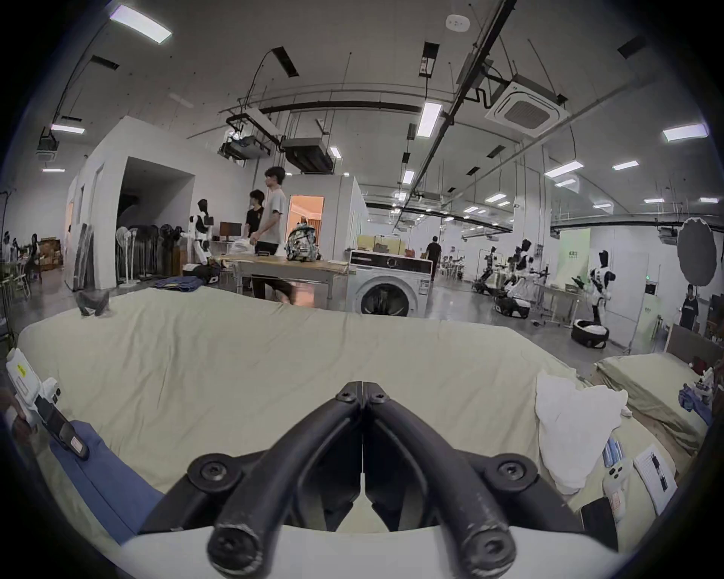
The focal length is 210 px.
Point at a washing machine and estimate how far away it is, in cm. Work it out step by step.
Pixel: (385, 284)
Endpoints: (347, 280), (429, 289)
Span in the image = √((429 - 347)² + (289 - 280)²) = 82 px
Real span ≈ 58.4 cm
Depth = focal length × real span / span in the image = 210 × 58.4 / 82 = 149.6 cm
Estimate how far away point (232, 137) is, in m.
4.05
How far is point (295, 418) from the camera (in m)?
0.33
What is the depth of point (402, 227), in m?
7.72
